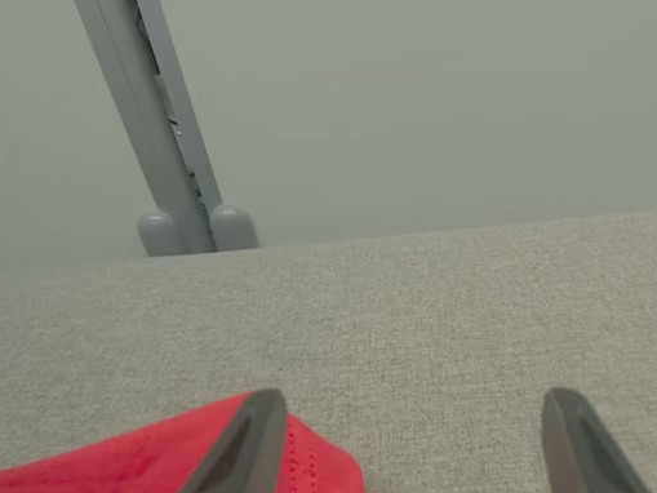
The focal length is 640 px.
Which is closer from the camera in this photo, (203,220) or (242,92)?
(242,92)

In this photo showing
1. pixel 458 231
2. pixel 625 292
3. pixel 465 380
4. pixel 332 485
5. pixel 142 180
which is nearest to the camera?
pixel 332 485

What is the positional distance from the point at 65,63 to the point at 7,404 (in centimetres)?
42.8

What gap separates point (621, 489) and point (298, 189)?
0.552m

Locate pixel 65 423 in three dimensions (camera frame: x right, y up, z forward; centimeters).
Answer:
(-8.5, -5.8, 21.1)

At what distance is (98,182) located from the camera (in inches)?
25.20

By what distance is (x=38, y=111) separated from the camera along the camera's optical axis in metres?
0.611

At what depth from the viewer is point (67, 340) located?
0.851 ft

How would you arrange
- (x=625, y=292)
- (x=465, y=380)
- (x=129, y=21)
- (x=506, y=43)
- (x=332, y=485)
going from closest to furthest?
(x=332, y=485) < (x=465, y=380) < (x=625, y=292) < (x=506, y=43) < (x=129, y=21)

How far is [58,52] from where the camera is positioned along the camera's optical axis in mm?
582

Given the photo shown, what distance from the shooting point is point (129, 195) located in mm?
645

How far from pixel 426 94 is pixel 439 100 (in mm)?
12

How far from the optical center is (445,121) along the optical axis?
569mm

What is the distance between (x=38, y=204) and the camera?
2.158 feet

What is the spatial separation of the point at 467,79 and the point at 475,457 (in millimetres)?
433

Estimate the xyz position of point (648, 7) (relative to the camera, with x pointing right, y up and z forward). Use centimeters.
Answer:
(24.7, 18.5, 50.2)

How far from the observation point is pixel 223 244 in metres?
0.652

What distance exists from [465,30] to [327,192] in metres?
0.186

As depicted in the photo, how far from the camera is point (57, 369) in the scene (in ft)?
0.789

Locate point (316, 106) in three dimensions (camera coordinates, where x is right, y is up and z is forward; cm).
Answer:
(-0.9, 11.7, 57.7)

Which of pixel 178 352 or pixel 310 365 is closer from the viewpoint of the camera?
pixel 310 365

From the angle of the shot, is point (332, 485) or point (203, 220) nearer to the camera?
point (332, 485)

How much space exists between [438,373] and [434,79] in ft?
1.297
